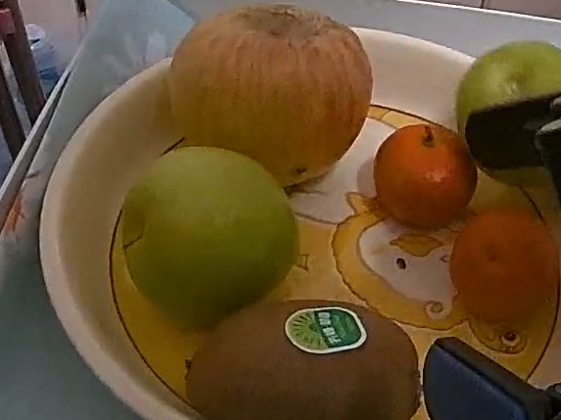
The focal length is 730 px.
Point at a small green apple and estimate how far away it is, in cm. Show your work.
Position in the image: (208, 224)
Opposite edges: (140, 291), (269, 174)
Size in pixels = √((269 − 140)² + (291 − 174)²) = 174 px
Actual size ≈ 5.4 cm
Distance = focal length × actual size / size in pixels = 730 × 5.4 / 174 = 22.7 cm
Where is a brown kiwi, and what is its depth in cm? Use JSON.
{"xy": [306, 379], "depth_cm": 18.4}
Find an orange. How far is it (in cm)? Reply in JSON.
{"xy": [502, 256], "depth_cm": 22.2}
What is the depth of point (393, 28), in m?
0.323
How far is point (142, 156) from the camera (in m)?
0.285
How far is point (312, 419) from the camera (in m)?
0.183
